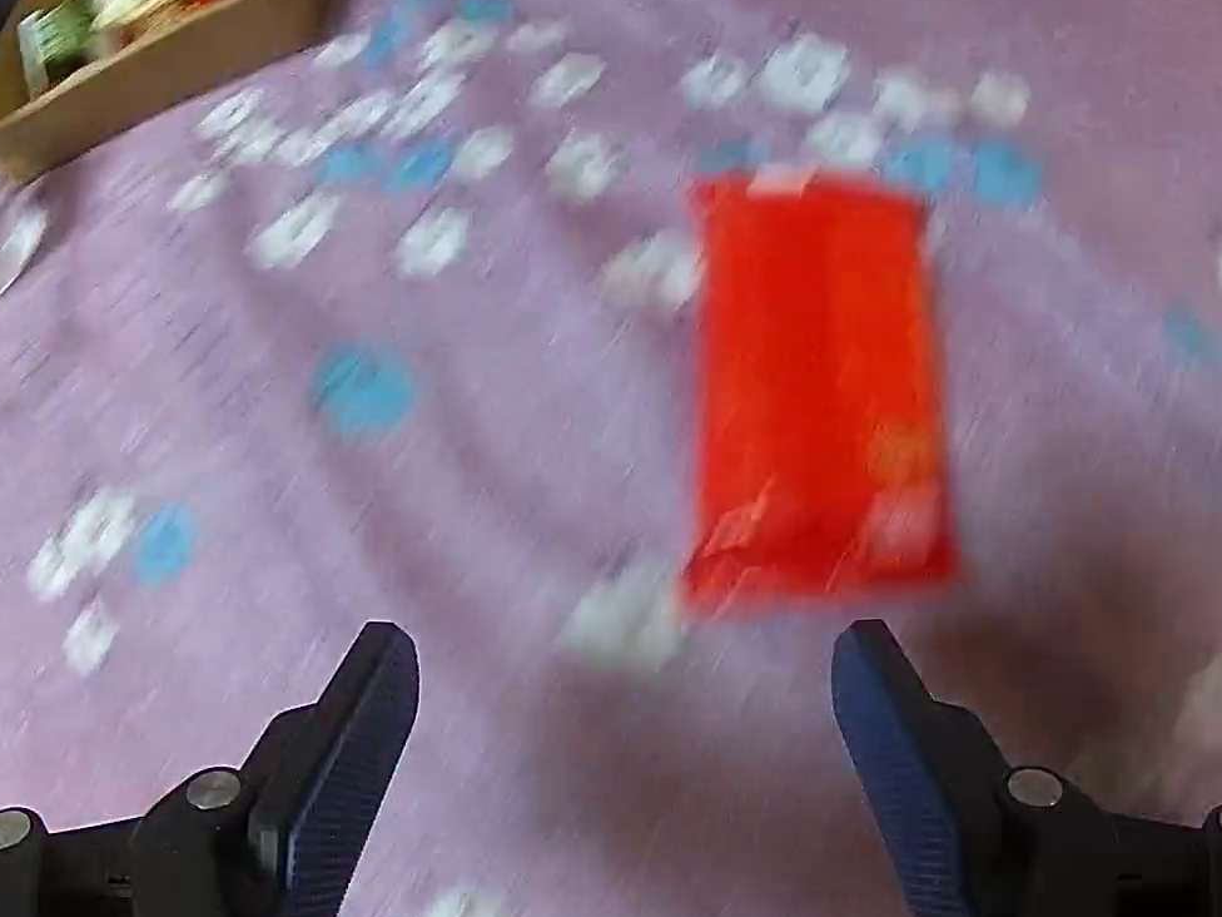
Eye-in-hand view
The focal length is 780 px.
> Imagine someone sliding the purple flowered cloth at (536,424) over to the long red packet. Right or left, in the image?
right
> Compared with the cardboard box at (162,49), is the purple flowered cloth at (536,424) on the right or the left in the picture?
right
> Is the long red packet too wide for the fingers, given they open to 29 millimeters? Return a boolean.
true
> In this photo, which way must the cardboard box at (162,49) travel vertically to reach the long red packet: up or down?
down
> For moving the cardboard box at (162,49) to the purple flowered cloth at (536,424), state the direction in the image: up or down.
down
